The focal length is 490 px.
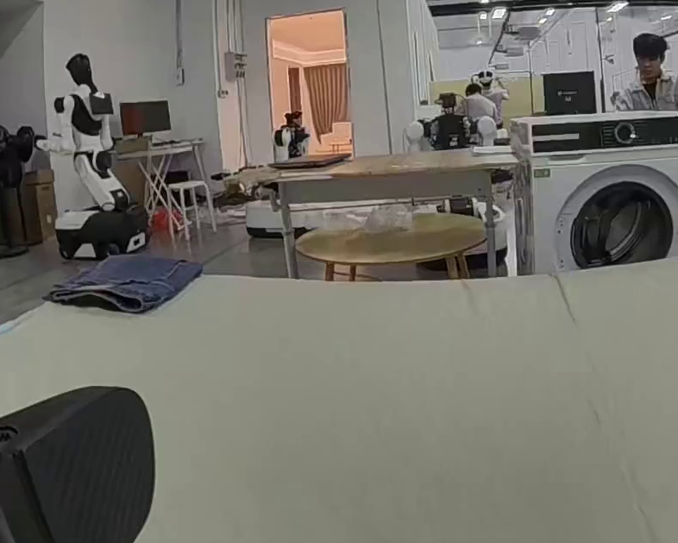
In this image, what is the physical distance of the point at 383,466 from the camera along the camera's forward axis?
1.559 feet

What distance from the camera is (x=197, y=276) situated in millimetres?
1099

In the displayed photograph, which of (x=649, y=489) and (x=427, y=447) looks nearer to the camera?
(x=649, y=489)

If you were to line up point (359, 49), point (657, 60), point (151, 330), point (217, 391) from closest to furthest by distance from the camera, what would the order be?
point (217, 391)
point (151, 330)
point (657, 60)
point (359, 49)

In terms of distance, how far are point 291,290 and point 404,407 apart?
1.593ft

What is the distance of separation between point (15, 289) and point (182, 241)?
150.5 centimetres

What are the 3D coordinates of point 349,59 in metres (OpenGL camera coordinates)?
(0.099, 2.795, -6.093)

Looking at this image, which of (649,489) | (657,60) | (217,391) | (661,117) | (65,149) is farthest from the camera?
(65,149)

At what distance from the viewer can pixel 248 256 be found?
3.56m

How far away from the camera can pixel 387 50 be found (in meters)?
5.94

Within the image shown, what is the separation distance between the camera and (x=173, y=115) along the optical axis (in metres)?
6.02

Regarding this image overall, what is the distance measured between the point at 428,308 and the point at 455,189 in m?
0.86

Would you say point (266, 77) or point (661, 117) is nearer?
point (661, 117)

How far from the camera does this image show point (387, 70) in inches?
237.16

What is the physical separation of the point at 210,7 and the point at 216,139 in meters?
1.72

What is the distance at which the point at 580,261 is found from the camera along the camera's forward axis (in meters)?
1.43

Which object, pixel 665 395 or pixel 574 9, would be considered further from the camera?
pixel 574 9

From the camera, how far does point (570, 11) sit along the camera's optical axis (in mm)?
7115

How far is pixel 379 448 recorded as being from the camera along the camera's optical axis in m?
0.51

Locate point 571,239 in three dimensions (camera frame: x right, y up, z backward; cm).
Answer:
(71.7, 7.8, -141.3)

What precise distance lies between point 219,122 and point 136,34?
155.8cm

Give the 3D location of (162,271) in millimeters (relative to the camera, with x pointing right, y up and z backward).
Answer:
(-378, -12, -1030)

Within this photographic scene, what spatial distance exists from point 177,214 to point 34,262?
1.49 meters
